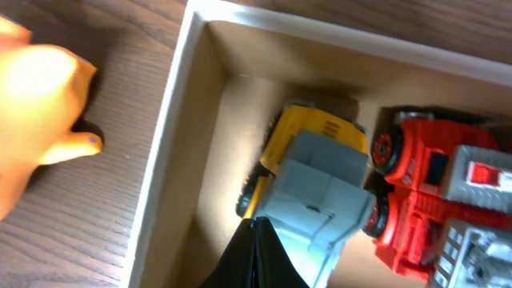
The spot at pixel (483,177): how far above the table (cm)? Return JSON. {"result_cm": 7.2}
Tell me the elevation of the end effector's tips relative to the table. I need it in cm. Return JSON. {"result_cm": 10.3}
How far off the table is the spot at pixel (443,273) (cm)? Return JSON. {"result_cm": 6.9}
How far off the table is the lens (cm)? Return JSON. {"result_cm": 19.7}
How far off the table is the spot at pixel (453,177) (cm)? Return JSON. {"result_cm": 7.0}
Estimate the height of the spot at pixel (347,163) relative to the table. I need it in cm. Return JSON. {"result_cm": 6.8}
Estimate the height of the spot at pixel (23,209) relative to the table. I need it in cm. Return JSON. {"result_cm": 0.0}
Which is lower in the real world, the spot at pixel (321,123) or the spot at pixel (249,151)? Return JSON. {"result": "spot at pixel (249,151)"}
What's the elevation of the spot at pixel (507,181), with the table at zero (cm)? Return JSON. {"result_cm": 7.3}
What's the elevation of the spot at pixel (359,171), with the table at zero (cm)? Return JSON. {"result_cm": 6.9}
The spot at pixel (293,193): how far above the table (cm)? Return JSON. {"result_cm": 8.1}
